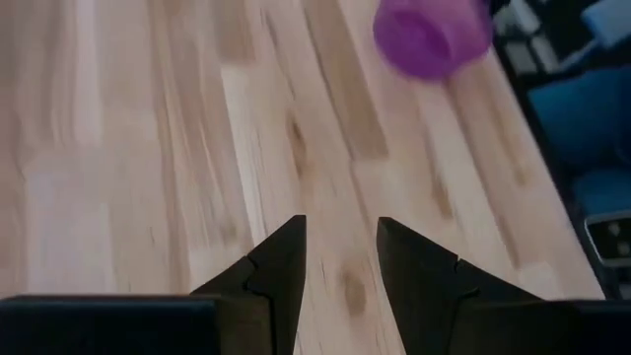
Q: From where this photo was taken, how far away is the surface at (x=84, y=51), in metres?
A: 0.240 m
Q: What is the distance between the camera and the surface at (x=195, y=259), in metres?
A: 0.216 m
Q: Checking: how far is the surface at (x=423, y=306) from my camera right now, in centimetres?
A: 7.4 cm
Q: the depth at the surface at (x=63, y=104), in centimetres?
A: 22.4 cm
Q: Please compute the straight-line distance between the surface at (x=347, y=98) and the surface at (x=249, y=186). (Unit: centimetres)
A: 12.4 cm
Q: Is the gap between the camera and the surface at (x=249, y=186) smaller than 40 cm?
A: yes
